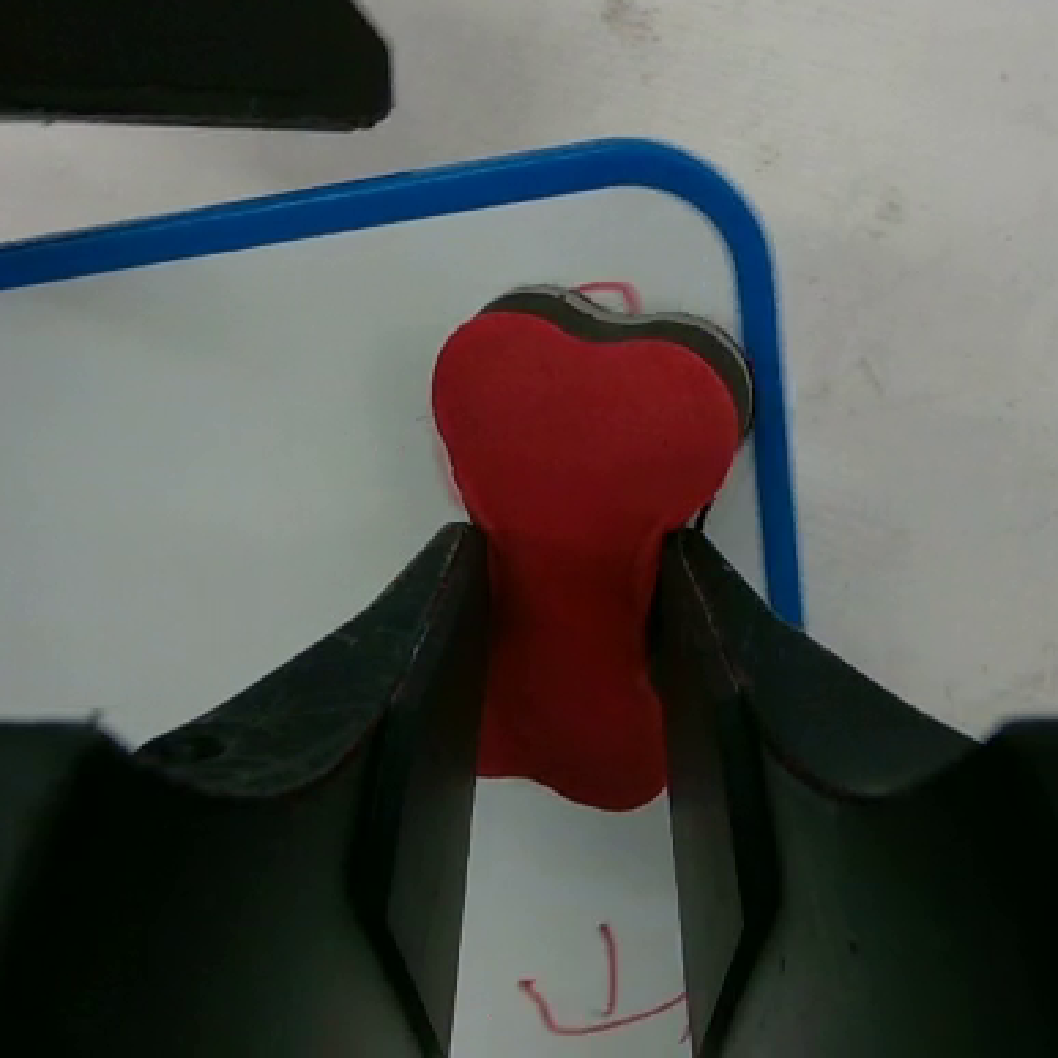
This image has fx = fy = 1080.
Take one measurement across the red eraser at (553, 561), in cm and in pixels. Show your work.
Physical size: about 6.4 cm
Opposite edges: (504, 776), (610, 313)
Size in the image = sqrt((610 - 504)^2 + (776 - 313)^2) = 475 px
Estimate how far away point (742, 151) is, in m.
0.301
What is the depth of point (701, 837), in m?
0.092
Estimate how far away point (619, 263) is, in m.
0.146
